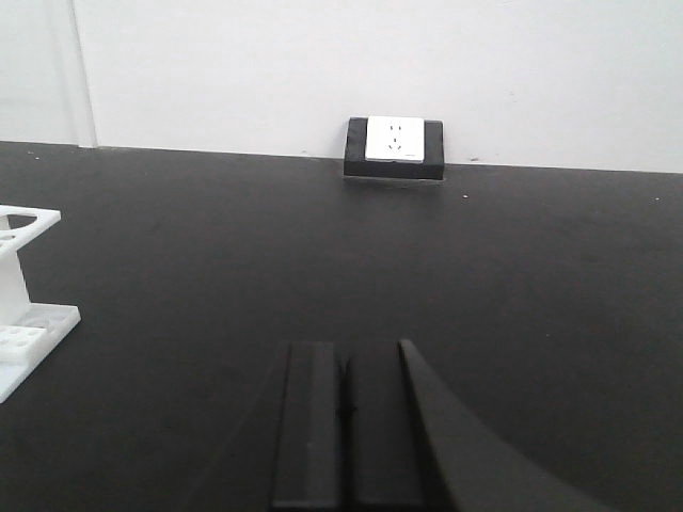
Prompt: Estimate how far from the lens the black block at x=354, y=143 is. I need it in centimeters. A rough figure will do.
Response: 79cm.

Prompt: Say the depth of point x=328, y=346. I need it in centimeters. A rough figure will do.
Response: 11cm.

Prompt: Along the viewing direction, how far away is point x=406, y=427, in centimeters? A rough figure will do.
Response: 9cm.

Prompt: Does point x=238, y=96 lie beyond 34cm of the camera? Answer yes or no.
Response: Yes.

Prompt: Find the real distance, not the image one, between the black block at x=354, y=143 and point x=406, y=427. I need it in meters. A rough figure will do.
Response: 0.73m.

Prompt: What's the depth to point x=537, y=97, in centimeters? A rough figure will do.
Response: 81cm.

